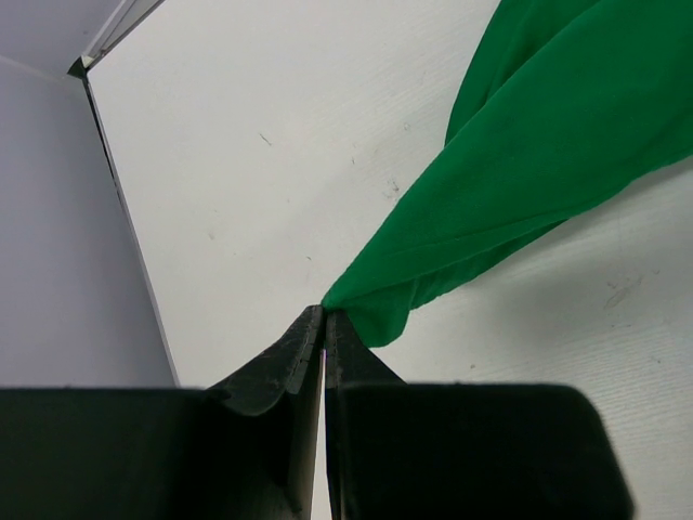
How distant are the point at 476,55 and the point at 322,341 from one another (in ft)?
0.867

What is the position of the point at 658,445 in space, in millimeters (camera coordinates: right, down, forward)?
(198, 112, 262)

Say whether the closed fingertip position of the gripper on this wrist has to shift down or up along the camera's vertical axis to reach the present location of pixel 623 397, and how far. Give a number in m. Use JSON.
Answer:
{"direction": "down", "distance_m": 0.067}

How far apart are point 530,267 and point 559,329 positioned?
0.151 ft

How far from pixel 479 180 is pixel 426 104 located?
0.136m

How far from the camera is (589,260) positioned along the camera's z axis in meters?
0.274

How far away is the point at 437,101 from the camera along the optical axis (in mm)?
312

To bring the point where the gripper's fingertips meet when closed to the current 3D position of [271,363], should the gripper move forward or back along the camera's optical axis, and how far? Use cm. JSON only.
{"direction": "back", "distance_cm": 5.7}

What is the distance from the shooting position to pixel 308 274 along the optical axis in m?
0.368

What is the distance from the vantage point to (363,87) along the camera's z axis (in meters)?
0.337

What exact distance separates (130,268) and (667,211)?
1.701 ft

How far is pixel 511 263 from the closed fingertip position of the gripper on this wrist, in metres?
0.192

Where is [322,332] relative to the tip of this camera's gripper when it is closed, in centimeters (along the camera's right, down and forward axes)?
(0.0, 0.1, -3.0)

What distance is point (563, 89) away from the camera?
8.49 inches

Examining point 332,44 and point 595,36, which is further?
point 332,44

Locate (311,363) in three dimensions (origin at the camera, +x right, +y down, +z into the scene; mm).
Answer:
(-7, 22, 96)

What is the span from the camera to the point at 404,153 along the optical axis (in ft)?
1.066

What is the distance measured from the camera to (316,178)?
360 mm

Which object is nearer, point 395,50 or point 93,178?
point 395,50

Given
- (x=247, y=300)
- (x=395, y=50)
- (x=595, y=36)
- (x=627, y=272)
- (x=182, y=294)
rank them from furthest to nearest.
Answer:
(x=182, y=294)
(x=247, y=300)
(x=395, y=50)
(x=627, y=272)
(x=595, y=36)

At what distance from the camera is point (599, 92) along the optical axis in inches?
8.53

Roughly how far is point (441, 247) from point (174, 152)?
33.7 centimetres

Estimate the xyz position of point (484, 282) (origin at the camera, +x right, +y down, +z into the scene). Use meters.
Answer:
(0.102, 0.011, 0.303)

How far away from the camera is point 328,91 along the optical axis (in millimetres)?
350

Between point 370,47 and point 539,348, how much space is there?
0.852 feet

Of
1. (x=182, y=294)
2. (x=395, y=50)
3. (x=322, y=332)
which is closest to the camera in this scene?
(x=322, y=332)

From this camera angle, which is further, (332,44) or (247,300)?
(247,300)
